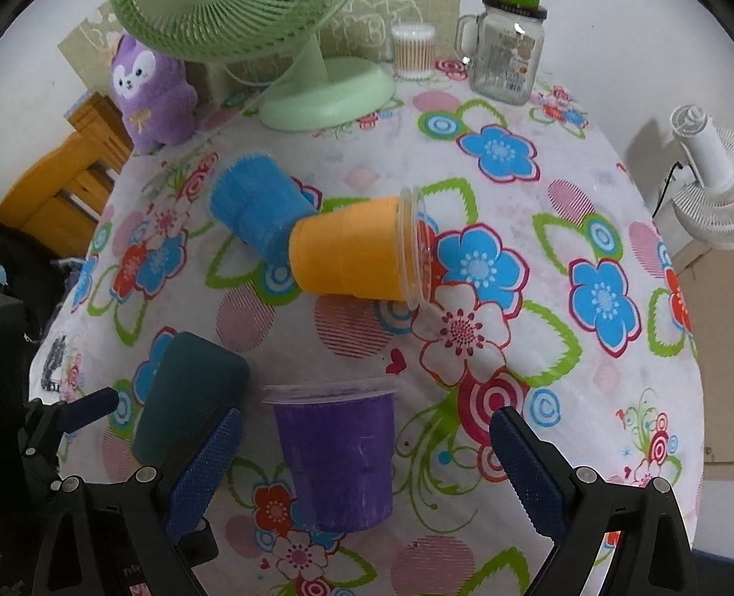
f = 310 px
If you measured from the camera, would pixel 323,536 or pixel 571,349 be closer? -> Pixel 323,536.
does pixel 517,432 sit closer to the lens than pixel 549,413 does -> Yes.
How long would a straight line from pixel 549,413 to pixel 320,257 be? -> 0.182 metres.
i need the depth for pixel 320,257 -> 0.180 metres.
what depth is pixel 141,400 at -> 0.212 metres.
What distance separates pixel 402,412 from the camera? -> 0.188 metres.
